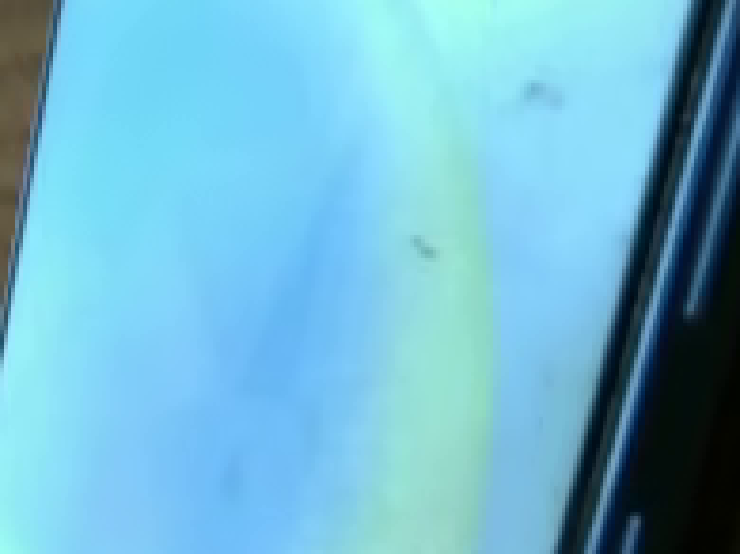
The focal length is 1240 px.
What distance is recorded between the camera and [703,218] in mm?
87

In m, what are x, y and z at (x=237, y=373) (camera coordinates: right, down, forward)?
(-0.011, 0.008, 0.102)

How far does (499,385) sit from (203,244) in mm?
29

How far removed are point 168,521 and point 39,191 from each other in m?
0.036

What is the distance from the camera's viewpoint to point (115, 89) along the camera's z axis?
0.370 feet

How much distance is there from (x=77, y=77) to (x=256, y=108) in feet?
0.075

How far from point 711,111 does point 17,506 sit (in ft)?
0.228

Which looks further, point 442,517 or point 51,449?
point 51,449

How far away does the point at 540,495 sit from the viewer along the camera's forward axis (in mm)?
87

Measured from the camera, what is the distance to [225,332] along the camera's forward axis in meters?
0.103

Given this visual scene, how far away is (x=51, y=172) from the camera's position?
4.64 inches

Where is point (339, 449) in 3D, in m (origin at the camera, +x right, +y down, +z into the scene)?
(-0.002, 0.013, 0.095)

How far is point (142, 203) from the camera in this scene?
0.110m

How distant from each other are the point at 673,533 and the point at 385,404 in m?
0.022

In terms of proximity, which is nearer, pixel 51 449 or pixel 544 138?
pixel 544 138

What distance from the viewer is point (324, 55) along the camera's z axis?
10.0 cm

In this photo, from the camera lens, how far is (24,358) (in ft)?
0.387

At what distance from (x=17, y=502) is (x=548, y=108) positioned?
62 mm

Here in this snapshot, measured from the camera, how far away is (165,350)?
107mm

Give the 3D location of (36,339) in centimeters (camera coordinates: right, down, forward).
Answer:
(-3.2, 0.6, 11.7)
